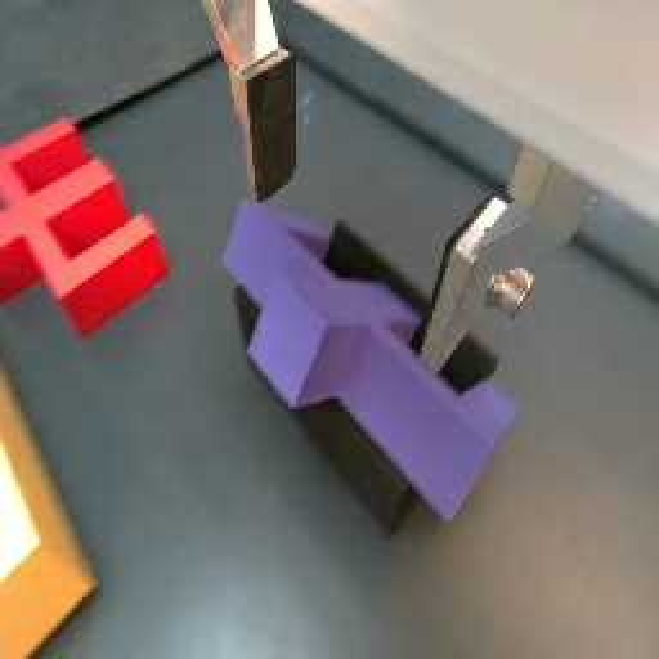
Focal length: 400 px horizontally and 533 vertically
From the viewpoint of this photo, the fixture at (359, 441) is 0.19 m away.
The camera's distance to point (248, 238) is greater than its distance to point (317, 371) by 0.05 m.
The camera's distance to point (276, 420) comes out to 0.24 m.
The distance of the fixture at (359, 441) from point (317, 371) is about 0.04 m.
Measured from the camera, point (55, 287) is 0.25 m away.
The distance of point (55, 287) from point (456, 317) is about 0.25 m.
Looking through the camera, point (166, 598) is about 0.19 m away.
